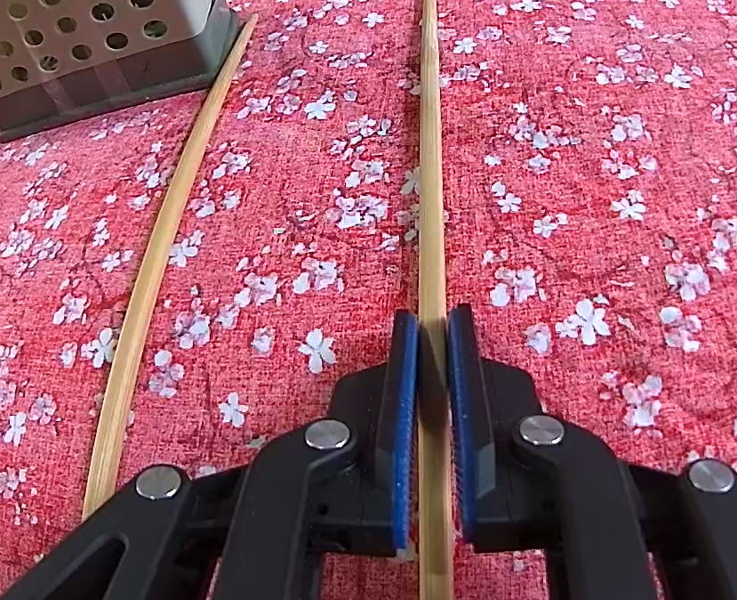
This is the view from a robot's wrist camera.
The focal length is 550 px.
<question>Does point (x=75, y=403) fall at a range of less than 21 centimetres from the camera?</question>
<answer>yep</answer>
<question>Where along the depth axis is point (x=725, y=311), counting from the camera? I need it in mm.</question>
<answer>The camera is separated from point (x=725, y=311) by 118 millimetres.</answer>
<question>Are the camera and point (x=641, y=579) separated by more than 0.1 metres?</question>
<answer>nope</answer>
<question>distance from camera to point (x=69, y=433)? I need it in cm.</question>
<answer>Seen from the camera, point (x=69, y=433) lies at a depth of 13.7 centimetres.</answer>
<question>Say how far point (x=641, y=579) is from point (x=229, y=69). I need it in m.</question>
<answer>A straight line from point (x=641, y=579) to point (x=229, y=69) would be 0.211 metres long.</answer>
